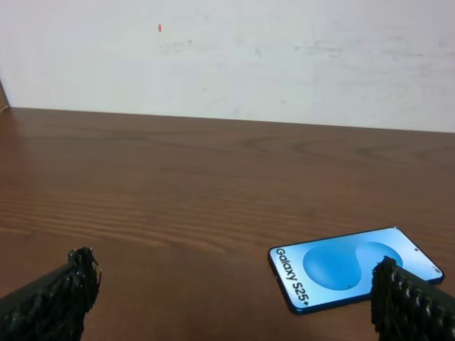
Compared with the jaws, the phone at pixel (322, 268) is off to the right.
The forward offset of the phone at pixel (322, 268) from the gripper's fingertips along the gripper's pointing direction is 152 mm.
